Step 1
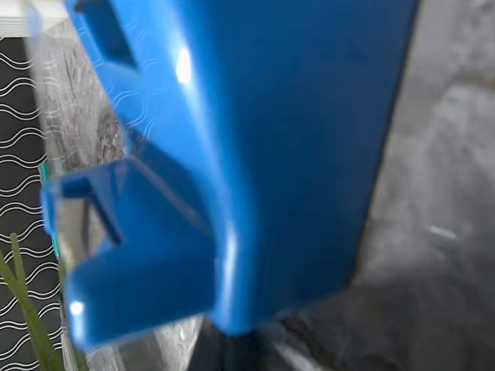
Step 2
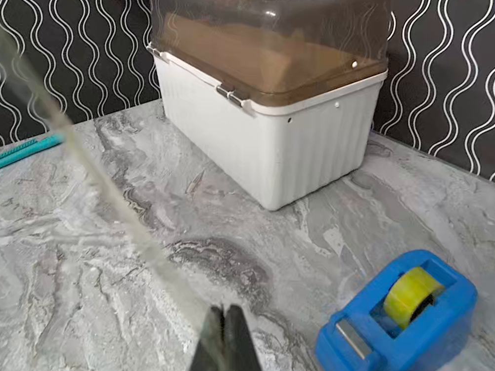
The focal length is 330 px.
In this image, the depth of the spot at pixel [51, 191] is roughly 44.2cm.
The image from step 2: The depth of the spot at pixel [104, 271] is 34.2cm.
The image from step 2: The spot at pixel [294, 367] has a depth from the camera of 27.5cm.
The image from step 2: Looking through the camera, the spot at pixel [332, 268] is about 34.3cm away.
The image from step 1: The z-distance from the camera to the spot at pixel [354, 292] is 6.4cm.
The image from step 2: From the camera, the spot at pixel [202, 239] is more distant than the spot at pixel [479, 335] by 8.0cm.
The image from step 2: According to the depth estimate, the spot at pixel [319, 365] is 27.6cm from the camera.
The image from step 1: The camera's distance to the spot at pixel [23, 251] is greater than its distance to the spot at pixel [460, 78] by 57.8cm.
